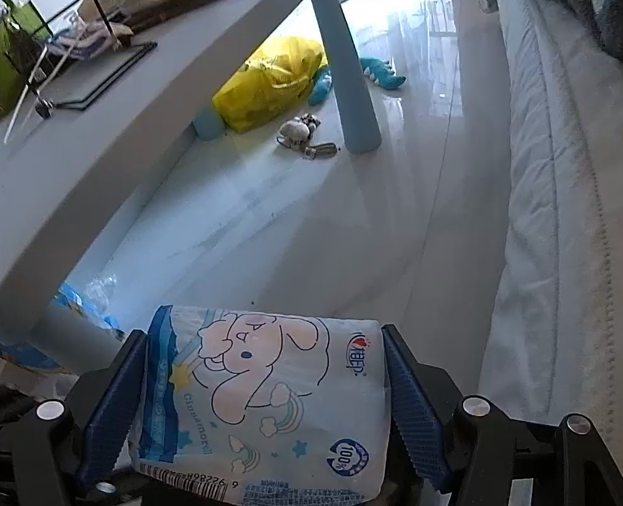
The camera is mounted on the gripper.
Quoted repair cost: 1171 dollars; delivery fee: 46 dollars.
<question>I want the one farther from the camera, the spot at pixel (400, 126) or the blue-and-white pack at (264, 409). Use a full sentence.</question>
<answer>Of the spot at pixel (400, 126) and the blue-and-white pack at (264, 409), the one farther from the camera is the spot at pixel (400, 126).</answer>
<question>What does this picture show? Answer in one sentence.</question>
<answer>A gripper is holding a white and blue pack with a cartoon character on it above a pale, shiny floor, between a table and some white quilted fabric.</answer>
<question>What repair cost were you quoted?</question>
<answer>1171 dollars</answer>
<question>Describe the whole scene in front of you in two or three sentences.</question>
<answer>My gripper holds a soft-looking white and blue pack printed with a floppy-eared cartoon character, rainbows and stars. Behind it is a glossy pale floor with a yellow plastic bag, a turquoise item and a small grey and white object near a light blue table leg. A pale tabletop with a wire-framed item on it is at the upper left, and white quilted fabric hangs down on the right.</answer>
